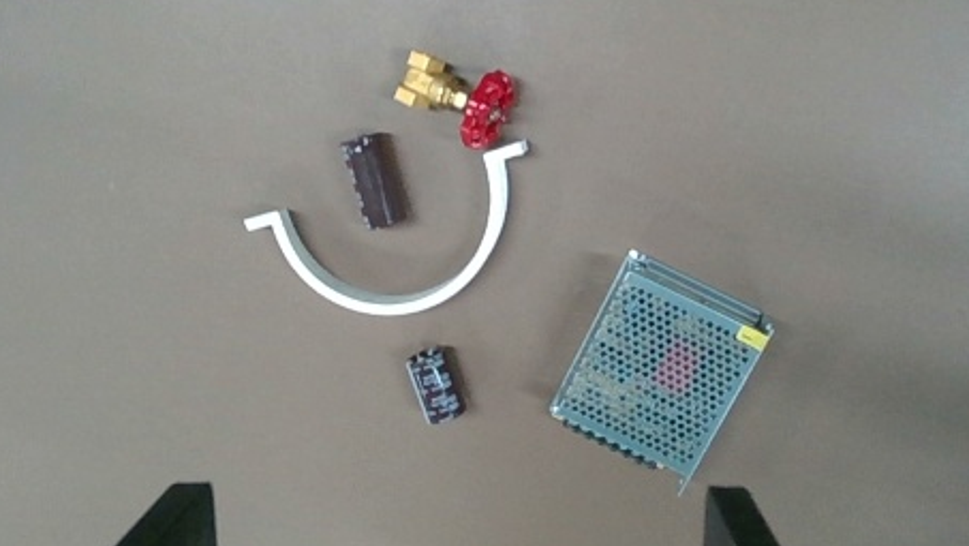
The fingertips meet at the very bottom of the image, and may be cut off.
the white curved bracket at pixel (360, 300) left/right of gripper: left
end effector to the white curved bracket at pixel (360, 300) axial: 0.405 metres
